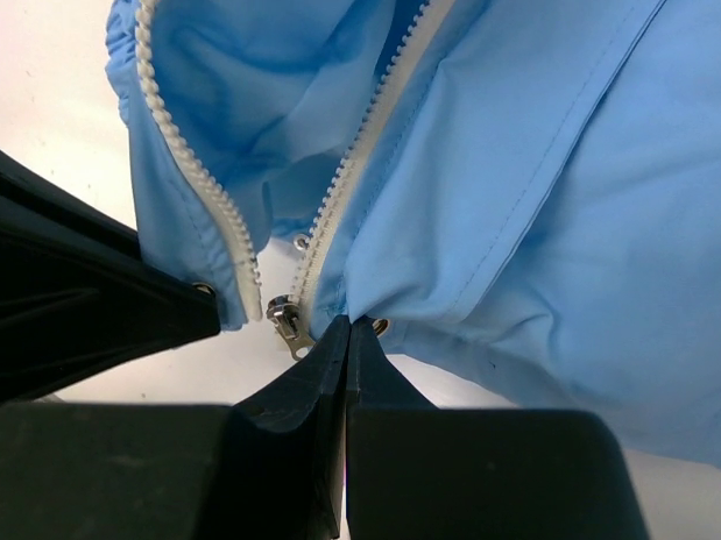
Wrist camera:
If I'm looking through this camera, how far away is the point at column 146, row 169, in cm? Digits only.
13.2
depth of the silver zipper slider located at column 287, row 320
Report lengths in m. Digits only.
0.156
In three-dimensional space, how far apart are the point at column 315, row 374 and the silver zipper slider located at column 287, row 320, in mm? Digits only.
62
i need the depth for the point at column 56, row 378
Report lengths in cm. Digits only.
13.0
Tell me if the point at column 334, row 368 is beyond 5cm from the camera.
yes
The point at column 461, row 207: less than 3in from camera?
no
